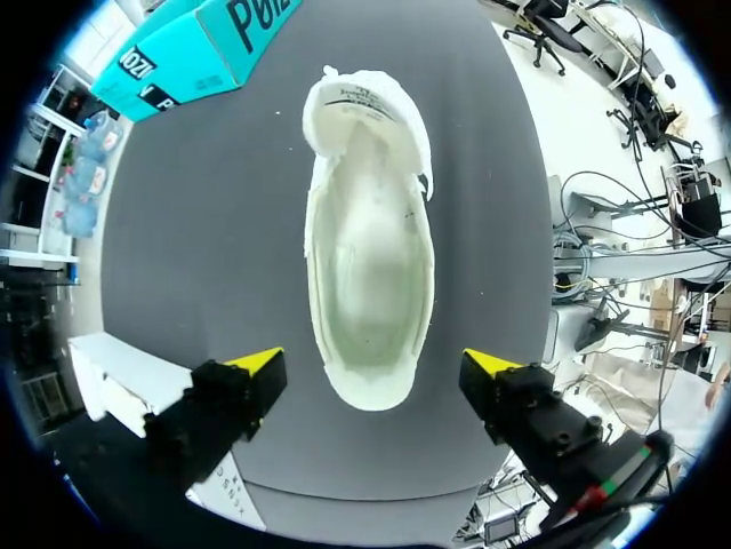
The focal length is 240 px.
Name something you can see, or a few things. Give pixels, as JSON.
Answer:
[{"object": "shoe", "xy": [366, 252]}]

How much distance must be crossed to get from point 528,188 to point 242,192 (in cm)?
33.6

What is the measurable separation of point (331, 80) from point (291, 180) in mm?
176

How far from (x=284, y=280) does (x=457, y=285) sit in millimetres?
172

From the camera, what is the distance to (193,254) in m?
0.222

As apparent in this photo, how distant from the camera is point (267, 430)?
0.221 meters

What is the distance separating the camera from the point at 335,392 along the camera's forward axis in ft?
0.739

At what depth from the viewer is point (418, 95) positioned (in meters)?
0.237

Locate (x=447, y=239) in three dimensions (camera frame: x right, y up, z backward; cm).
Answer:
(7.8, 3.0, -23.4)

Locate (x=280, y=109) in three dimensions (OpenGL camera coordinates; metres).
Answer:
(-0.108, 0.193, -0.229)

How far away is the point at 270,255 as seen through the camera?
8.89 inches

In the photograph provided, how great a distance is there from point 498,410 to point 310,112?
0.129 m

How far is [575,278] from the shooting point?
0.751 m

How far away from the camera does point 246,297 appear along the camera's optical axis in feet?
0.734

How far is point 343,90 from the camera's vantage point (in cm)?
7.4
